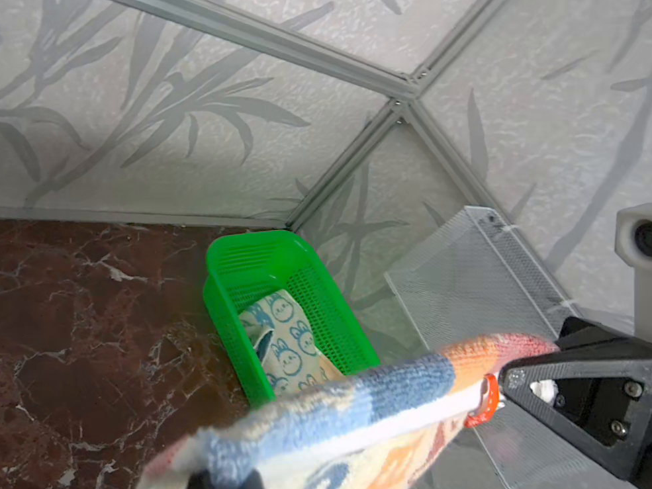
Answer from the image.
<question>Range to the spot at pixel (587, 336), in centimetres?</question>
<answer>30.3 cm</answer>
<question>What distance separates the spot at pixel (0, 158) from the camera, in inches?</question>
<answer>22.3 in</answer>
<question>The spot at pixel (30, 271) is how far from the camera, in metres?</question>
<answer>0.584 m</answer>
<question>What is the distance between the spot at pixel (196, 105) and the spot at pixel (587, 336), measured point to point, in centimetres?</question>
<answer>58.6 cm</answer>
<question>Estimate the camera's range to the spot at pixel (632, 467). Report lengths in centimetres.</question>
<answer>27.8 cm</answer>
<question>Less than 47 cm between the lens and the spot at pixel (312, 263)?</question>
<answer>No</answer>
